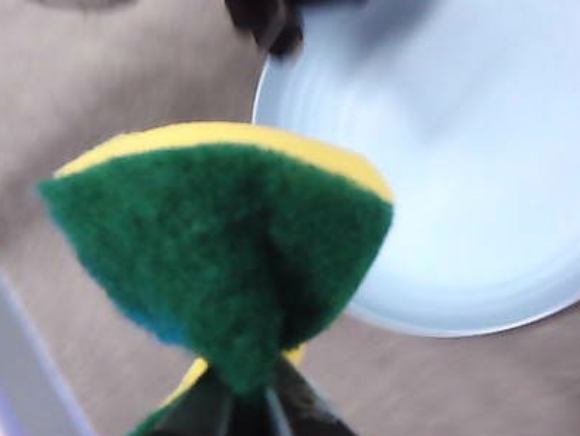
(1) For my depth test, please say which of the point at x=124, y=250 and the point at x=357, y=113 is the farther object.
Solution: point at x=357, y=113
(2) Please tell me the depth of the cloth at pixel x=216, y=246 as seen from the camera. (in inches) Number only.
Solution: 4.1
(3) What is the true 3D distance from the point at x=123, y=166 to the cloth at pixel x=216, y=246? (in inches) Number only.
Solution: 0.8
